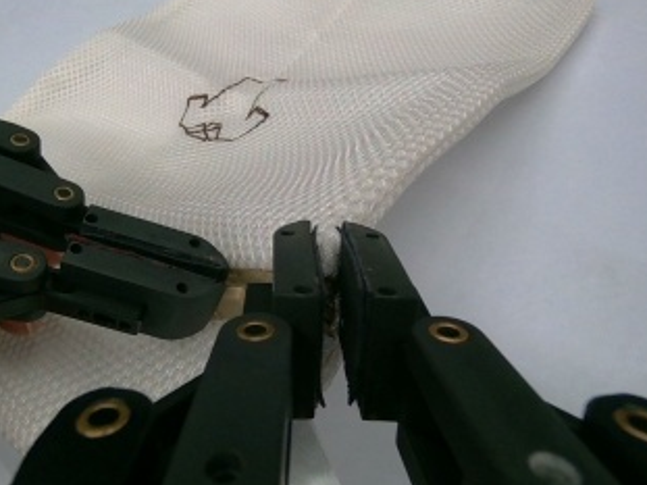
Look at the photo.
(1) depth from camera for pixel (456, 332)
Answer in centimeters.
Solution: 7.2 centimeters
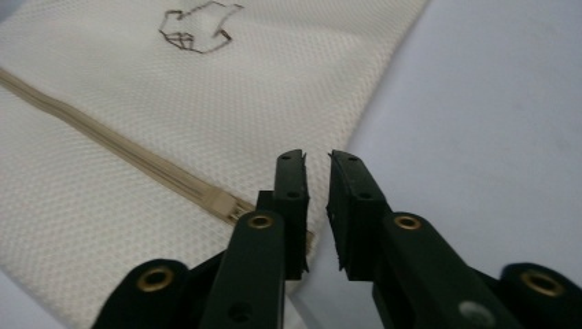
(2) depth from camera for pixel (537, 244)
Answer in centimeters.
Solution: 13.5 centimeters
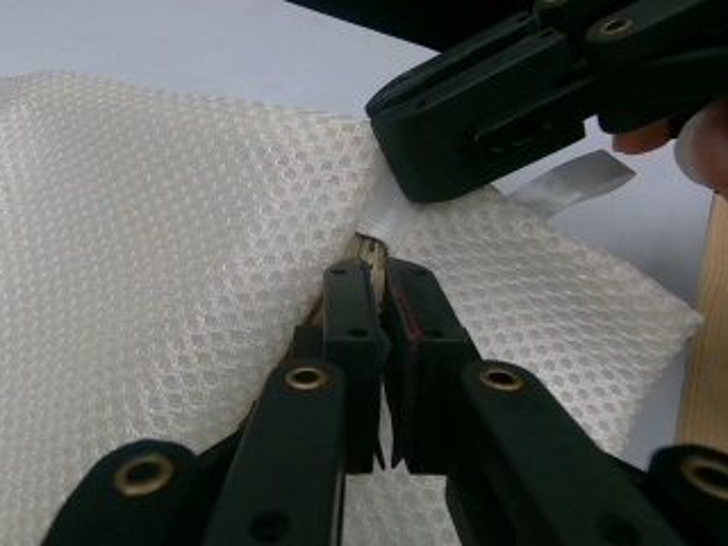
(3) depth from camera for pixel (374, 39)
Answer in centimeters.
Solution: 32.2 centimeters
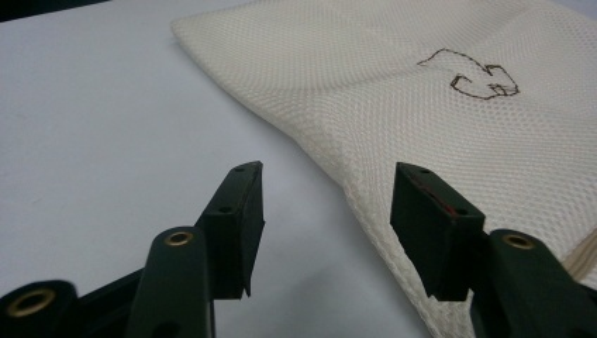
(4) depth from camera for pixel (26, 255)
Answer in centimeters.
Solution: 14.2 centimeters
